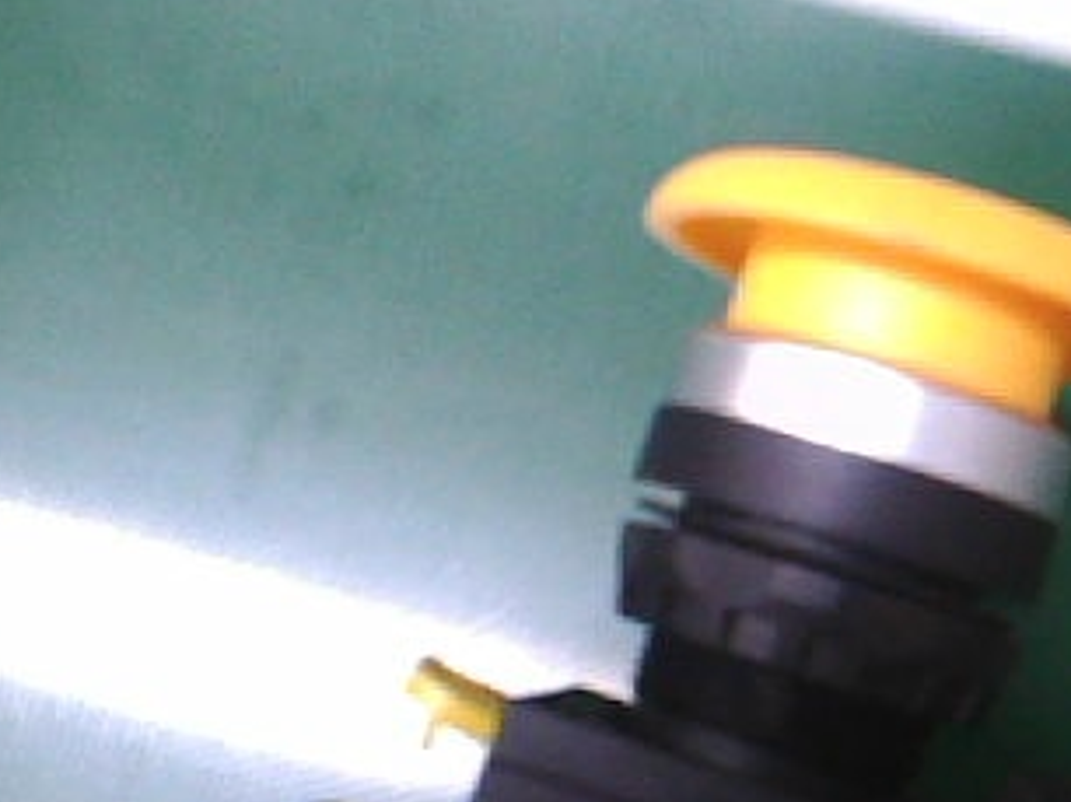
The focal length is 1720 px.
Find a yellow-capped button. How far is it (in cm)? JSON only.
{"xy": [971, 288], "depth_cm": 11.3}
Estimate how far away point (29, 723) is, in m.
0.162
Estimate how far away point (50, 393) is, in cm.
16.7
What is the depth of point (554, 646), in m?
0.162
